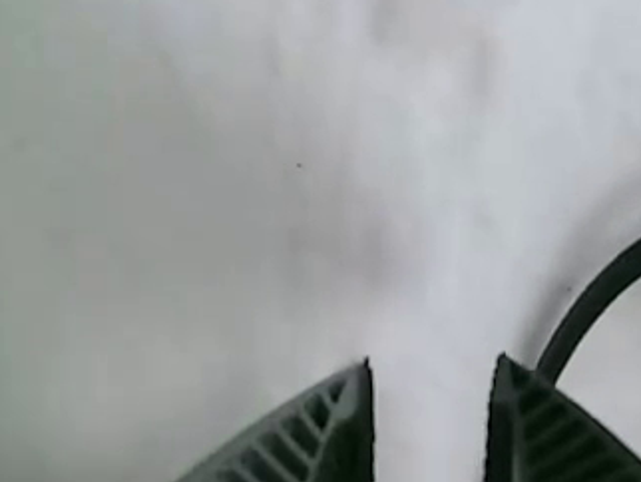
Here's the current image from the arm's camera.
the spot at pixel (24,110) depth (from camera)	155 mm
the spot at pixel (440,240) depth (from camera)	144 mm
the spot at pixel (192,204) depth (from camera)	152 mm
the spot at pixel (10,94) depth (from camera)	155 mm
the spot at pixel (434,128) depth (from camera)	140 mm
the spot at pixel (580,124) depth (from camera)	135 mm
